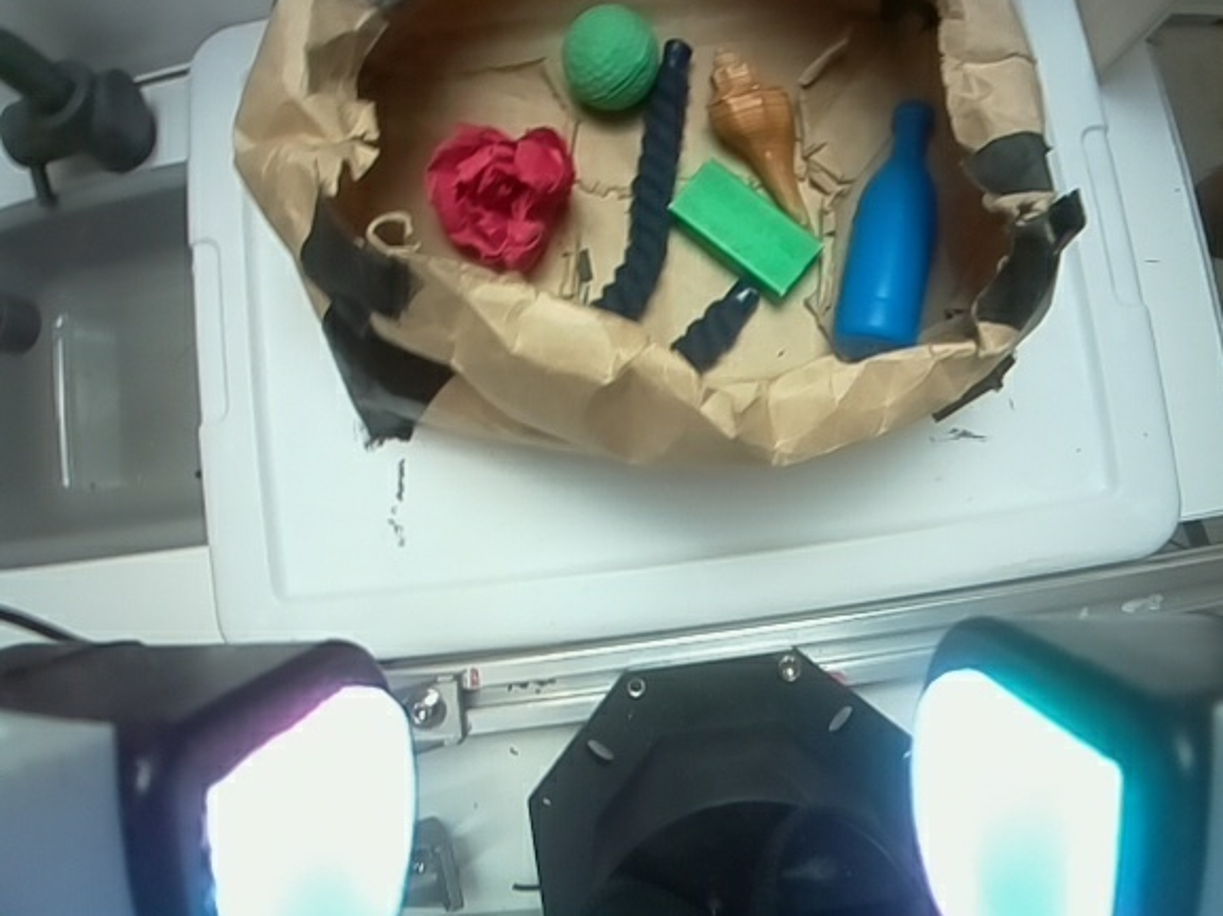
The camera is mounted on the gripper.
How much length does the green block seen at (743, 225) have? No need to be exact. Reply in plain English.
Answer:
Probably 0.06 m.
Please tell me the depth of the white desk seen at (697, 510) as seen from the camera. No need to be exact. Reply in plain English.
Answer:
It's 0.30 m away.
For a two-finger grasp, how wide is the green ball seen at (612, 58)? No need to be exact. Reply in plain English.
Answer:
Best guess: 0.04 m.
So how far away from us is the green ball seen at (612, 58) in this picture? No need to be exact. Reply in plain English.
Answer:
0.28 m from the camera.
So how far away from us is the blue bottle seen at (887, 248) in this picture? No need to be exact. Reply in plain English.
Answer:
Around 0.27 m.
